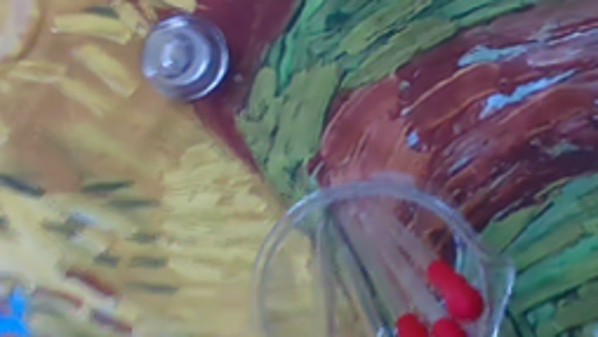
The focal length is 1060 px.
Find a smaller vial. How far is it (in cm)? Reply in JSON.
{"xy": [184, 57], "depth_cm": 47.7}
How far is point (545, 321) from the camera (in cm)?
47.0
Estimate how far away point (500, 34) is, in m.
0.464
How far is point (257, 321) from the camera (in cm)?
48.3
